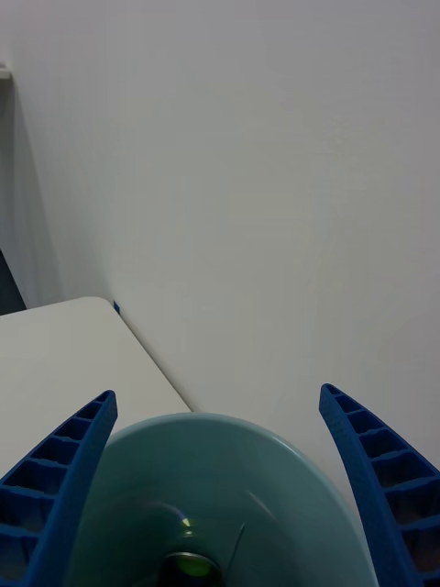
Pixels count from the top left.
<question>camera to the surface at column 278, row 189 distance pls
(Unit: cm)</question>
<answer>31.4 cm</answer>
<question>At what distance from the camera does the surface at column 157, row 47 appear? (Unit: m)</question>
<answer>0.407 m</answer>
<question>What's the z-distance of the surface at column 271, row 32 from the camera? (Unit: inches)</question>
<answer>11.1 in</answer>
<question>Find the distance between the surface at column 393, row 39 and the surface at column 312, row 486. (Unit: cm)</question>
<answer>27.2 cm</answer>
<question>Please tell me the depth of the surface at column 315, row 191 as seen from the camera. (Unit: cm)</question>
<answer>28.4 cm</answer>
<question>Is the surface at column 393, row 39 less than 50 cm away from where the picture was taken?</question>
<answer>Yep</answer>
